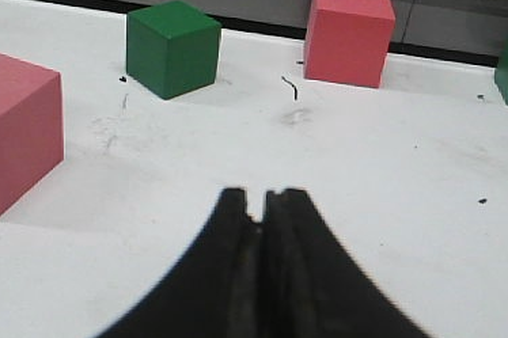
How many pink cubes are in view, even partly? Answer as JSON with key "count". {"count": 2}
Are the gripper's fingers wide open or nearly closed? Nearly closed
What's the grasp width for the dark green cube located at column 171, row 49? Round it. 6 cm
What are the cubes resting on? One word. Table
